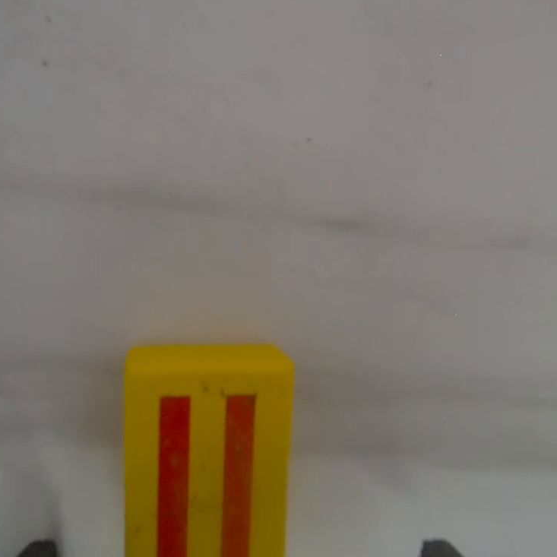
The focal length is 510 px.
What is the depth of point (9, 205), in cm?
8.8
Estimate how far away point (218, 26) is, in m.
0.090
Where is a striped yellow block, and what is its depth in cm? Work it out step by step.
Pixel: (209, 398)
Edges: (125, 524), (285, 524)
Size in the image = 285 - 125 = 160 px
True size ~ 2.7 cm
Distance from the camera = focal length * true size / size in the image = 510 * 2.7 / 160 = 8.6 cm
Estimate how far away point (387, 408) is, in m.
0.105
